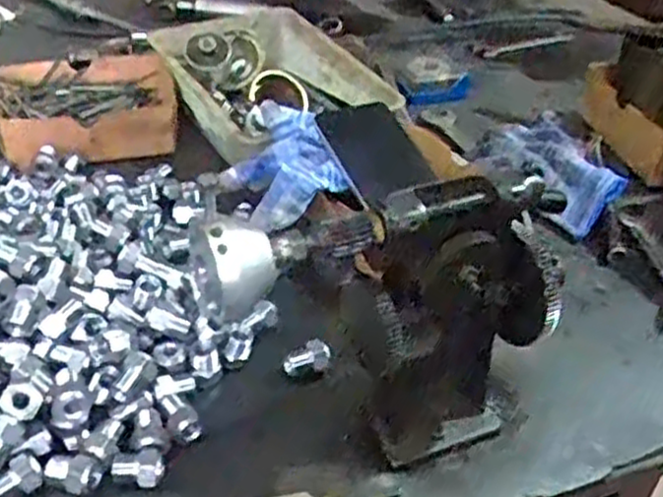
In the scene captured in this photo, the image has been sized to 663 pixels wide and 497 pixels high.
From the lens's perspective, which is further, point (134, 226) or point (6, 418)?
point (134, 226)

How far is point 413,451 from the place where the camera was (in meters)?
0.487

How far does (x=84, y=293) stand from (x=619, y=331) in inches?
15.80

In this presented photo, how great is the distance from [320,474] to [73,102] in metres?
0.471

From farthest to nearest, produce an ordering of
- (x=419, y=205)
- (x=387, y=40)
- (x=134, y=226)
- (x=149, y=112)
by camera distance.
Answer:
(x=387, y=40)
(x=149, y=112)
(x=134, y=226)
(x=419, y=205)

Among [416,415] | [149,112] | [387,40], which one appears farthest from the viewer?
[387,40]

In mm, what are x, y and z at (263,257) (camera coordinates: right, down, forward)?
(-32, 4, 363)

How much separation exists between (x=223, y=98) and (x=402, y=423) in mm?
424

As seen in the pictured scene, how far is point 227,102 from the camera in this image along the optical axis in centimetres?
77.8

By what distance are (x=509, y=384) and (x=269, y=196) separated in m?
0.241

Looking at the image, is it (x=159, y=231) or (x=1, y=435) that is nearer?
(x=1, y=435)

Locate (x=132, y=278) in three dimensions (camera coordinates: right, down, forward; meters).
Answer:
(-0.145, 0.022, 0.553)

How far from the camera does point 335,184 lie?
641 mm

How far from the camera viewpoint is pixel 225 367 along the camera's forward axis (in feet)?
1.722

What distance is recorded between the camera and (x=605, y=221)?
2.300ft

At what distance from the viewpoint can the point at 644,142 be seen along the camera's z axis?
0.810 metres

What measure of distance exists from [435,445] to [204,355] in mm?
161

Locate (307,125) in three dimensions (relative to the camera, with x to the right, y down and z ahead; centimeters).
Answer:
(-2.1, -10.6, 66.4)

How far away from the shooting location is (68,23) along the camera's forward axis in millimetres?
996

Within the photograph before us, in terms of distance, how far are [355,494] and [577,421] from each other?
174 mm

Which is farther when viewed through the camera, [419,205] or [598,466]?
[598,466]

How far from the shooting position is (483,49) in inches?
39.96

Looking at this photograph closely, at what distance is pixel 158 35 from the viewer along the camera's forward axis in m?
0.790
